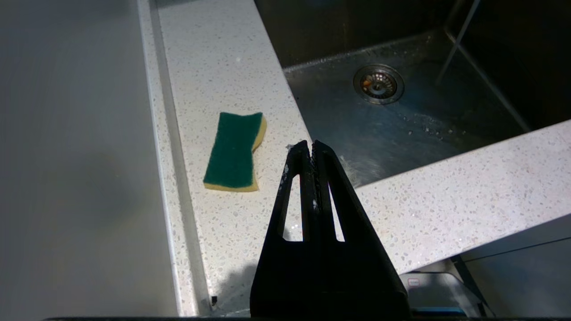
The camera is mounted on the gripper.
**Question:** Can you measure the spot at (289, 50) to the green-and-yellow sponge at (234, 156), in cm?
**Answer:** About 38.8 centimetres.

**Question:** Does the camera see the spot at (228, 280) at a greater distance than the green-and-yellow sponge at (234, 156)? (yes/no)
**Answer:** No.

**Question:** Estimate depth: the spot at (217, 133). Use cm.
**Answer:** About 38.3 centimetres.

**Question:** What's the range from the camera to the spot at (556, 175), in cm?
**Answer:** About 32.8 centimetres.

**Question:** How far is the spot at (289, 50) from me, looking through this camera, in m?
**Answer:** About 0.649 metres.

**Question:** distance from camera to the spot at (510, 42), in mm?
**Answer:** About 581 millimetres.

